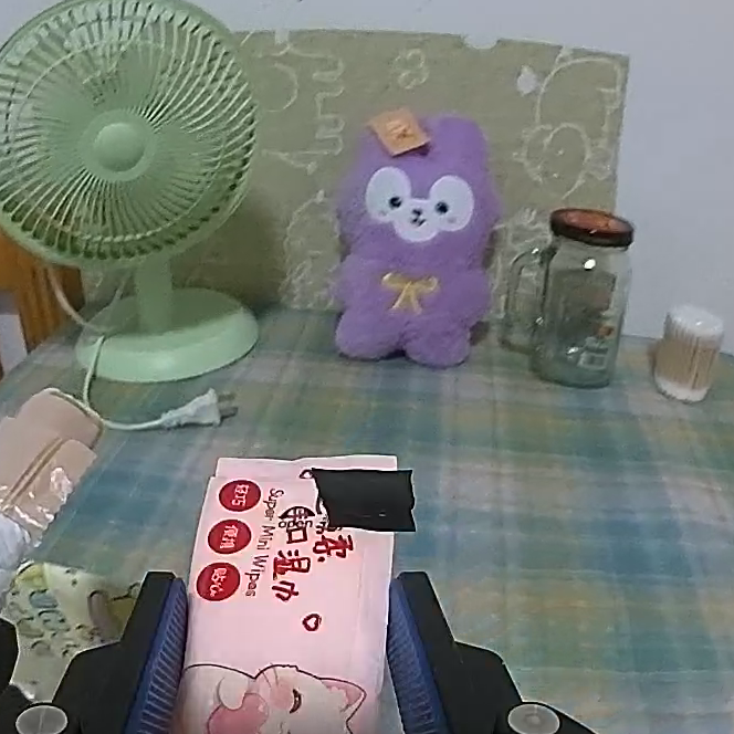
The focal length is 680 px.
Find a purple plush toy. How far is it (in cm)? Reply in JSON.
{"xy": [422, 211], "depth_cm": 53.7}
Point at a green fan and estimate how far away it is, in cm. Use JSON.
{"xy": [109, 147], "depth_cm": 42.4}
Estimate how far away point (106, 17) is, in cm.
39.2
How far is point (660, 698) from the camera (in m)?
0.284
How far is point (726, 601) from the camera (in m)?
0.331
